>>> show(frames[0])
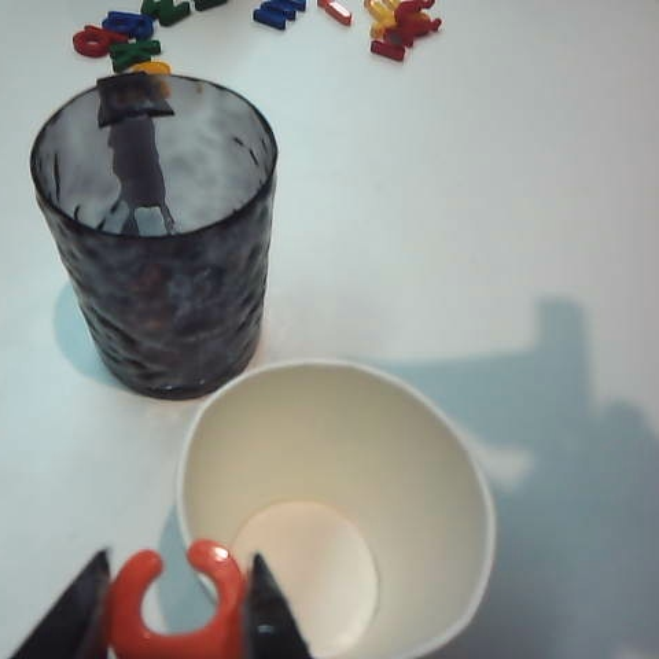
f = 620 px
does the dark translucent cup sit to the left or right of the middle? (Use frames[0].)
Left
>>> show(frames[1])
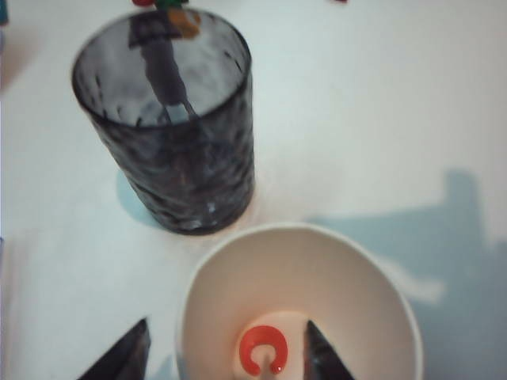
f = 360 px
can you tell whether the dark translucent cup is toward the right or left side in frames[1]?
Left
